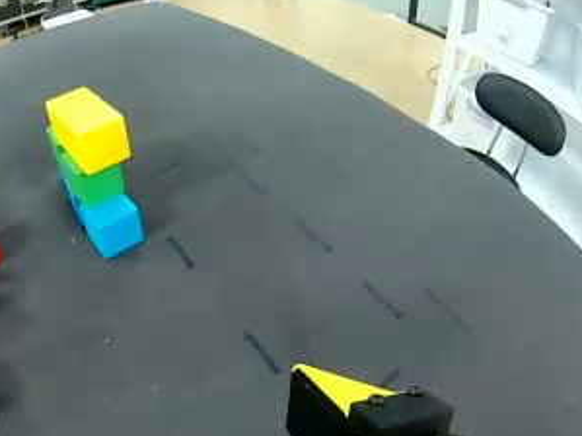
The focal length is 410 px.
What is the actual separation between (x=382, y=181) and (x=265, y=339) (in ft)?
0.580

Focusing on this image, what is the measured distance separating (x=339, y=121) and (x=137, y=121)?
20.0cm

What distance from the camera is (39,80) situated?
0.440 metres

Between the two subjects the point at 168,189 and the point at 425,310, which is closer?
the point at 425,310

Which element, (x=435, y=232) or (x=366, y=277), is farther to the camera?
(x=435, y=232)

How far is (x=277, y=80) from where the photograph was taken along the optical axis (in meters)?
0.458

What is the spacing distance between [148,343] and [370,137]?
279mm

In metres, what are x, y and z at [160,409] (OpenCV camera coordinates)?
(-0.061, 0.098, 0.185)

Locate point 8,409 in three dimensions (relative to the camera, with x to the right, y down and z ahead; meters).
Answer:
(-0.142, 0.105, 0.163)

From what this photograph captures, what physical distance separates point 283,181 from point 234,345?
5.83 inches

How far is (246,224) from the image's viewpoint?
0.943 feet

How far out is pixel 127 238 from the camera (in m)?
0.253

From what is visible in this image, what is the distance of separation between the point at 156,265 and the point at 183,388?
87 mm

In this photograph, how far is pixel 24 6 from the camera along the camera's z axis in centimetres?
256.9

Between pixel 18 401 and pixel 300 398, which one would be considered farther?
pixel 18 401

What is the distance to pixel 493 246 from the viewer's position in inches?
11.92

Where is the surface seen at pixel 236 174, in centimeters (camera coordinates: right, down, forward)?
(-4.3, -3.5, 32.8)

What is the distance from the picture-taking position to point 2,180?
0.295 m

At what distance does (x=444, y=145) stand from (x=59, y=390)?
391 millimetres

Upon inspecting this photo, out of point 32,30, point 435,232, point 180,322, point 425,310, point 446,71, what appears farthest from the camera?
point 32,30

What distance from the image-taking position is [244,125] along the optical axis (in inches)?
15.03

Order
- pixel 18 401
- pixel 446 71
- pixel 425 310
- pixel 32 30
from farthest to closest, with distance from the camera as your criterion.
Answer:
pixel 32 30 → pixel 446 71 → pixel 425 310 → pixel 18 401

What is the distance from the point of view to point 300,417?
0.333 ft
